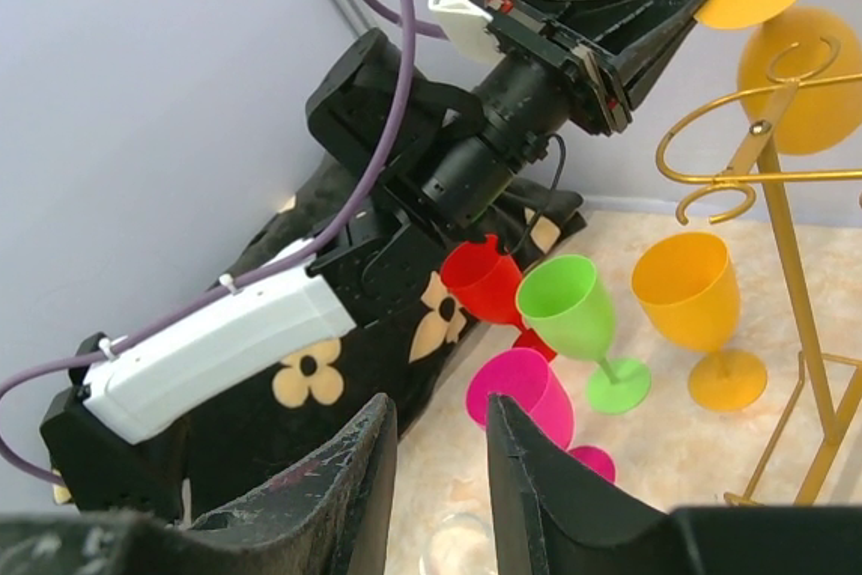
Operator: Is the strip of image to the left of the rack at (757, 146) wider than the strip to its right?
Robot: Yes
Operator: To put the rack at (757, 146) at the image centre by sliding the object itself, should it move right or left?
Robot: Left
